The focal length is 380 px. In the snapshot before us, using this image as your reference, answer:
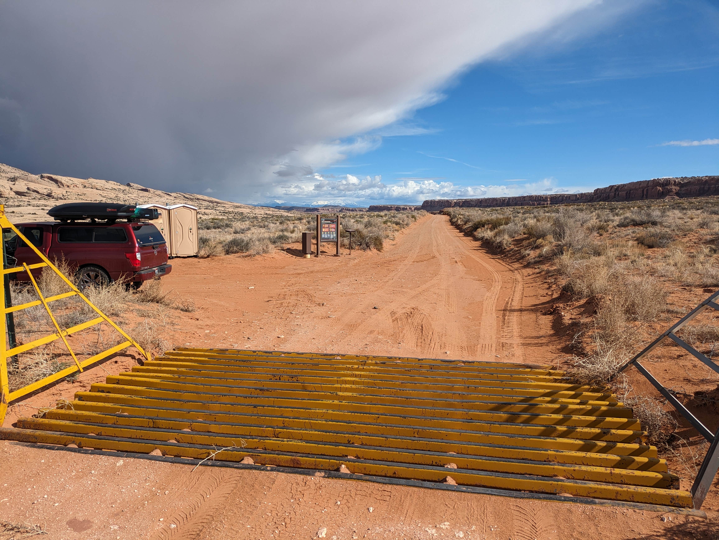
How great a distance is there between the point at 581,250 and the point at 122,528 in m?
14.7

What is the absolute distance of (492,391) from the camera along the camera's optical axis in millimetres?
4504

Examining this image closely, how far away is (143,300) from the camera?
8.18 m

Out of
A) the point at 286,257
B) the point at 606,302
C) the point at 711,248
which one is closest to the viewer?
the point at 606,302

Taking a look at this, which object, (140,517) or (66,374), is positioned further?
(66,374)

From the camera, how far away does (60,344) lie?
5.36 m

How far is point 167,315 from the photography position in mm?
7543

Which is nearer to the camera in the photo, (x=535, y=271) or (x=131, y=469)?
(x=131, y=469)

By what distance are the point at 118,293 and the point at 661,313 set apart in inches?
409

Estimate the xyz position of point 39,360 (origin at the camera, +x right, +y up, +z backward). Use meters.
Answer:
(-3.97, -1.13, -4.67)

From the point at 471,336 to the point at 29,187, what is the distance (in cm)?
9460

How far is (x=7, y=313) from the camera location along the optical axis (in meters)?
4.02

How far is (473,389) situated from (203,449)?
3013 mm

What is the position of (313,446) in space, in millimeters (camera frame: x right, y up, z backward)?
(-413, -1593, -3402)

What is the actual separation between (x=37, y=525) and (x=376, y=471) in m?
2.52

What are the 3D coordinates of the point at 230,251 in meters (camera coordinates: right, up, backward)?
(-6.21, 0.90, -18.03)

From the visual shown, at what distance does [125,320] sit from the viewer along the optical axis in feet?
21.7

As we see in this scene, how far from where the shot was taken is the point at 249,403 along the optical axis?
414 cm

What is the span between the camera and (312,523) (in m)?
2.76

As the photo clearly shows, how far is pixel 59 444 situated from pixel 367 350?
14.0 feet

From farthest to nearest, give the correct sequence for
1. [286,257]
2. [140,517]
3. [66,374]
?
1. [286,257]
2. [66,374]
3. [140,517]

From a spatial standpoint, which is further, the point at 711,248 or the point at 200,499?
the point at 711,248

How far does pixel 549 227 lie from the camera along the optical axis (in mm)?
18828
